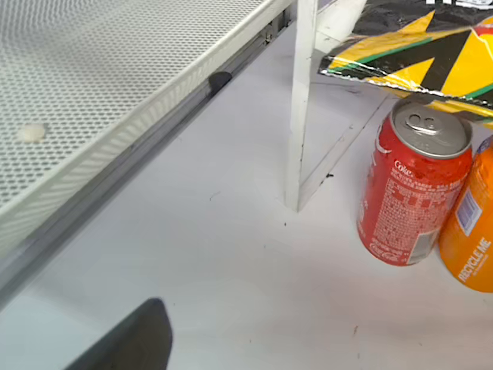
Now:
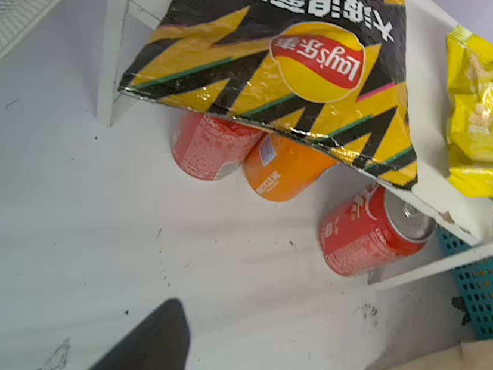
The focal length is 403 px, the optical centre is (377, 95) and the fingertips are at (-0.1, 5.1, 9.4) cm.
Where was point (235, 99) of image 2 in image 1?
[444, 82]
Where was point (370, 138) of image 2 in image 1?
out of view
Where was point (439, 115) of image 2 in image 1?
out of view
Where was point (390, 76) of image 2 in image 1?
out of view
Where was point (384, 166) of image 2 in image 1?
out of view
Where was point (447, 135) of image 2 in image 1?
out of view
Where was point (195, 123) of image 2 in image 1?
[385, 177]
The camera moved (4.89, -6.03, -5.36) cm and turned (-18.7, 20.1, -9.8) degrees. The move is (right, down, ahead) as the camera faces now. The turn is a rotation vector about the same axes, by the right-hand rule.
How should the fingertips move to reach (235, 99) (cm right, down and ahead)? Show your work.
Match in image 1: (444, 82)
Lens distortion: small
With the camera's turn undone = (444, 82) rotated by (18.7, -20.1, 9.8) degrees = (314, -57)
Shift in y = -57 − 99 = -156 px
Pixels from centre = -57 − 95 = -152 px
Depth = (focal length × move down − pixels from centre × move ahead) / shift = (403 × (-6.03) − (-152) × (-5.36)) / (-156) = (-2430.09 − 814.72) / (-156) = -3244.81 / (-156) = 20.8 cm
Right of the camera = (x − centre x) × depth / focal length = (235 − 377) × 20.8 / 403 = -7.3 cm
Down from the camera = (y − centre y) × depth / focal length = (99 − 95) × 20.8 / 403 = 0.2 cm
Offset = (right, down, depth) − fingertips = (-7.3, 0.2, 20.8) − (-0.1, 5.1, 9.4) = (-7.2, -4.9, 11.4) cm
Between the fingers? no
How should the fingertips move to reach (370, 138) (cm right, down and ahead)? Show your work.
Match in image 1: out of view, so can't triangulate
Depth ≈ 24.8 cm
Right of the camera = (x − centre x) × depth / focal length = (370 − 377) × 24.8 / 403 = -0.4 cm
Down from the camera = (y − centre y) × depth / focal length = (138 − 95) × 24.8 / 403 = 2.6 cm
Offset = (right, down, depth) − fingertips = (-0.4, 2.6, 24.8) − (-0.1, 5.1, 9.4) = (-0.3, -2.5, 15.4) cm
Between the fingers? no
